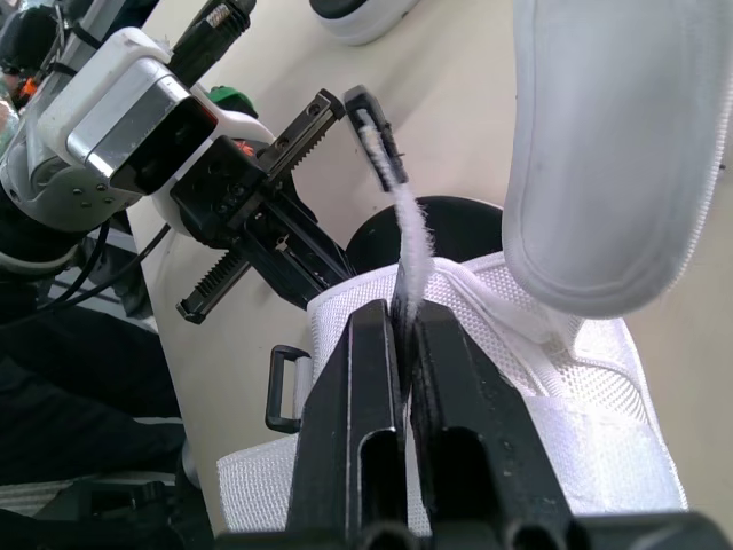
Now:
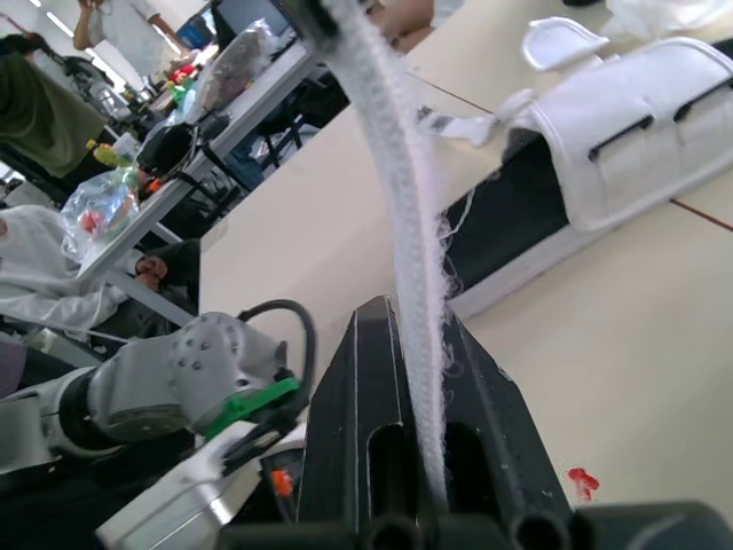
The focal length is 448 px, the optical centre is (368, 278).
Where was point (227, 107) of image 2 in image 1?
out of view
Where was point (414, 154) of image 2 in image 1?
moved
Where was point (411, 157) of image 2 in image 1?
moved
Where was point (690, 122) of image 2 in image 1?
out of view
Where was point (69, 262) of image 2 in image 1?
out of view
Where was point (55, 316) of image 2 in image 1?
out of view
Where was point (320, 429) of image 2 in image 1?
on the gripper
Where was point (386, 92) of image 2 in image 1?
moved
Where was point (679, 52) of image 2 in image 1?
out of view
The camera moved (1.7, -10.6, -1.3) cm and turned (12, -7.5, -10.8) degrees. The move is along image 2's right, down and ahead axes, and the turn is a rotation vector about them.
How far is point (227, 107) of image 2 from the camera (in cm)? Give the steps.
In image 1: out of view, so can't triangulate
Depth ~ 125.2 cm
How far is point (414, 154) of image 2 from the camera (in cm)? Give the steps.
In image 1: it moved, so can't triangulate
Depth ~ 7.0 cm
